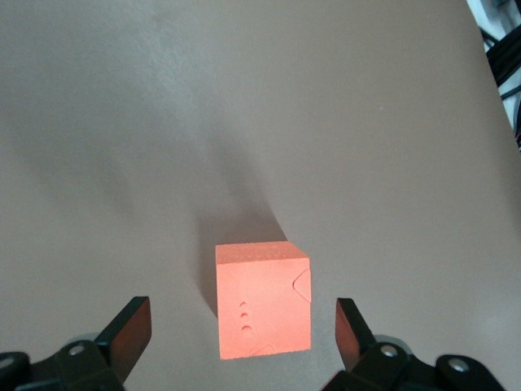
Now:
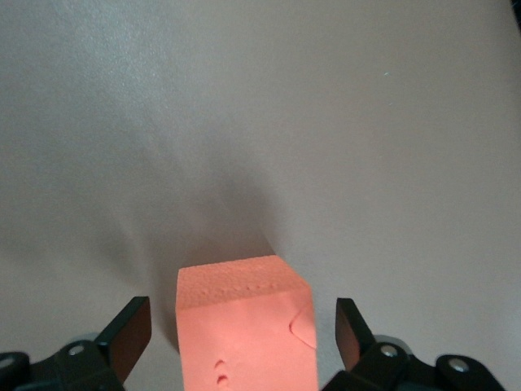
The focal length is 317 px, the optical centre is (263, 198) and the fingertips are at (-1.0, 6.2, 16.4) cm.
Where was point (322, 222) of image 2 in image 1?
[325, 220]
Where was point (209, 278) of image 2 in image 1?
[238, 250]
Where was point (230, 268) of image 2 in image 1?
[253, 246]
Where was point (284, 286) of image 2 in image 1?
[290, 256]
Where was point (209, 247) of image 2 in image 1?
[238, 231]
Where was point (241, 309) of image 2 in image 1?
[260, 268]
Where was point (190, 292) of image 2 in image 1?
[225, 256]
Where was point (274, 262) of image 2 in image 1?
[286, 245]
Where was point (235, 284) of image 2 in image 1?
[256, 254]
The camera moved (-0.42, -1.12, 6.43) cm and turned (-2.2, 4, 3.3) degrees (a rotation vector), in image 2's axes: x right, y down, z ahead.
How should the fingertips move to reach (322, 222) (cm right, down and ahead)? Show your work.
Same point in image 1: (325, 220)
Lens distortion: small
Without the rotation = (325, 220) rotated by (2.2, -4, -3.3) degrees = (303, 205)
Shift in x = 303 - 322 = -19 px
Pixels from centre = 303 - 263 = 40 px
Depth = (focal length * move right - pixels from centre * move ahead) / shift = (317 * (-0.42) - 40 * 6.43) / (-19) = (-133.14 - 257.2) / (-19) = -390.34 / (-19) = 20.5 cm
Right of the camera = (x - centre x) * depth / focal length = (322 - 263) * 20.5 / 317 = 3.8 cm
Down from the camera = (y - centre y) * depth / focal length = (222 - 198) * 20.5 / 317 = 1.6 cm
Offset = (right, down, depth) - fingertips = (3.8, 1.6, 20.5) - (-1.0, 6.2, 16.4) = (4.8, -4.6, 4.1) cm
Would the fingertips close on that exact spot? no
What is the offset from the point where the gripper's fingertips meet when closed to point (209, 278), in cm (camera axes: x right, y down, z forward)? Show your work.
Same point in image 1: (238, 250)
Lens distortion: small
Without the rotation = (238, 250) rotated by (2.2, -4, -3.3) degrees = (218, 240)
Shift in y = 240 - 278 = -38 px
Pixels from centre = 240 - 198 = 42 px
Depth = (focal length * move down - pixels from centre * move ahead) / shift = (317 * (-1.12) - 42 * 6.43) / (-38) = (-355.04 - 270.06) / (-38) = -625.1 / (-38) = 16.4 cm
Right of the camera = (x - centre x) * depth / focal length = (209 - 263) * 16.4 / 317 = -2.8 cm
Down from the camera = (y - centre y) * depth / focal length = (278 - 198) * 16.4 / 317 = 4.1 cm
Offset = (right, down, depth) - fingertips = (-2.8, 4.1, 16.4) - (-1.0, 6.2, 16.4) = (-1.8, -2.1, 0.0) cm
Would the fingertips close on that exact spot? no
